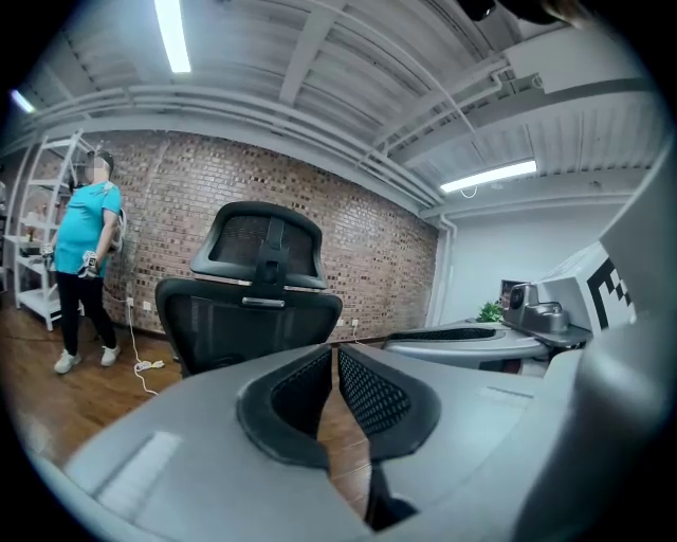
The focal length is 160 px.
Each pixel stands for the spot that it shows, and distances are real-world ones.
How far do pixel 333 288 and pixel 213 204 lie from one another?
1.718 m

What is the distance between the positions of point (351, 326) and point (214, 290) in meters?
2.150

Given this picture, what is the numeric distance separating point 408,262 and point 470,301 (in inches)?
52.89

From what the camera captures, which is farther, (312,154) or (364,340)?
(364,340)

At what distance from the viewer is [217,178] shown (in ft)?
4.393

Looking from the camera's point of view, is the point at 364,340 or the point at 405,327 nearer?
the point at 364,340

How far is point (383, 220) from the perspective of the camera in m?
2.431

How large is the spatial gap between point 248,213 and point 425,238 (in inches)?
133.18

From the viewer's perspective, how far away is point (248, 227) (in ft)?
1.098

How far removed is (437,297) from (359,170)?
268.3 centimetres

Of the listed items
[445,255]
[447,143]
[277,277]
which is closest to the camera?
[277,277]

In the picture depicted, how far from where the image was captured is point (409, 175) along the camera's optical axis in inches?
77.09

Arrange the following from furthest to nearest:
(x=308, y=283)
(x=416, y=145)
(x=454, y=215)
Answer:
(x=454, y=215) → (x=416, y=145) → (x=308, y=283)

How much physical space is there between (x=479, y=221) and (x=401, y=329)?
2.538m

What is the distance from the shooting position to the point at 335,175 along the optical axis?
6.579 feet

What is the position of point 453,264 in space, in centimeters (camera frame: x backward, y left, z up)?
(-268.9, -220.4, 10.8)

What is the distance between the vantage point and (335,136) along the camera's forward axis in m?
1.650

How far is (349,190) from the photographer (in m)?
2.119

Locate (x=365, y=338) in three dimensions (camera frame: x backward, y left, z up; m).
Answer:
(-2.388, -0.423, -1.084)

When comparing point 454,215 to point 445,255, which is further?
point 445,255

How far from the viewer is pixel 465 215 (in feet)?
7.634

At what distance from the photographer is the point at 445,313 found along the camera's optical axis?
2.689m

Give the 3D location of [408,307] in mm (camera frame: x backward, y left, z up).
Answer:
(-2848, -1333, -720)
